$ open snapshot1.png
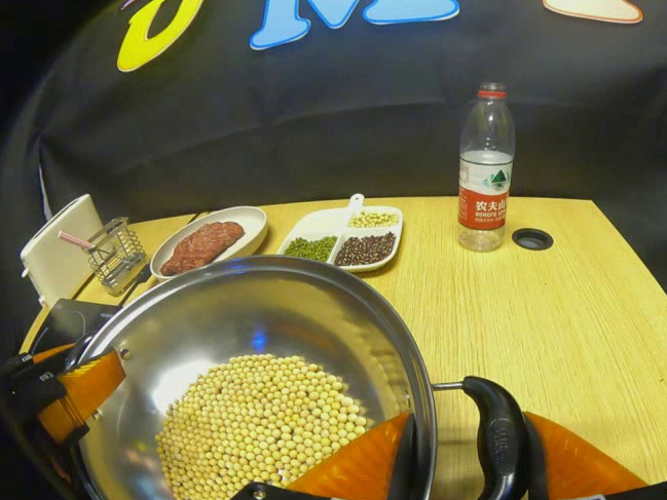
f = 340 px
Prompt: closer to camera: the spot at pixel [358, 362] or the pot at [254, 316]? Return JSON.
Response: {"estimate": "spot at pixel [358, 362]"}

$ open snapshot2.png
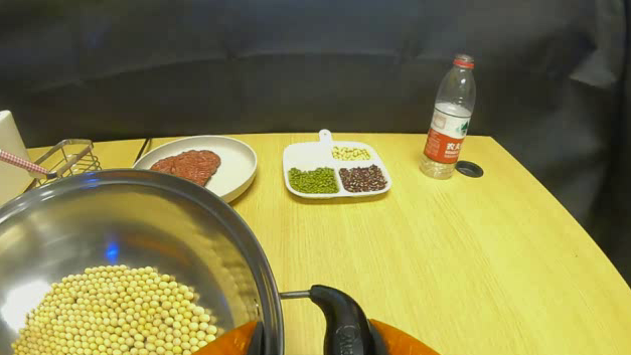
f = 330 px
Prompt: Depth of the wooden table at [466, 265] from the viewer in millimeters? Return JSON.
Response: {"estimate_mm": 351}

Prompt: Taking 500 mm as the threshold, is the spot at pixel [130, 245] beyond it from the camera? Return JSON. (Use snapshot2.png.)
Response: {"estimate": false}

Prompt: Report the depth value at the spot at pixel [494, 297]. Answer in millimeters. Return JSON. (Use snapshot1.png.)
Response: {"estimate_mm": 300}

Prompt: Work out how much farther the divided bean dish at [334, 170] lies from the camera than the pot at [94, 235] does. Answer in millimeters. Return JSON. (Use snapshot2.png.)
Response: {"estimate_mm": 296}

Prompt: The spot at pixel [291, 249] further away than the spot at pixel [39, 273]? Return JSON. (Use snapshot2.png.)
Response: {"estimate": true}

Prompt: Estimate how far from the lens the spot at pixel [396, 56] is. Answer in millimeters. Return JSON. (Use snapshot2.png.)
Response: {"estimate_mm": 573}

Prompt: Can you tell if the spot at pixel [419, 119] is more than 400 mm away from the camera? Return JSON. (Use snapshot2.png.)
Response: {"estimate": true}

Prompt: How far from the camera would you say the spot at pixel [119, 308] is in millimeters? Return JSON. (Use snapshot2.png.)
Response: {"estimate_mm": 182}

